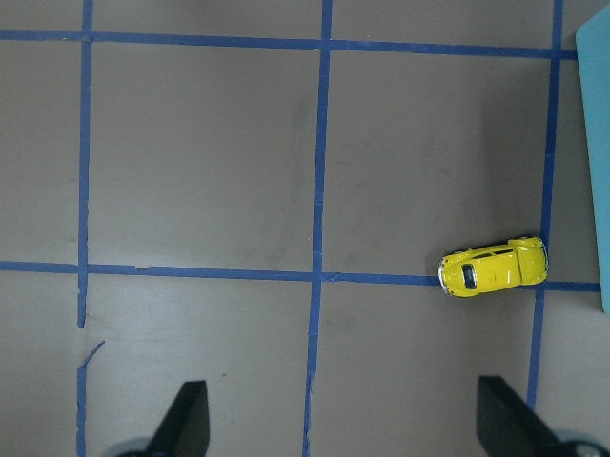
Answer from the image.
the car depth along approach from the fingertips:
27.8 cm
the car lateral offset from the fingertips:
16.8 cm right
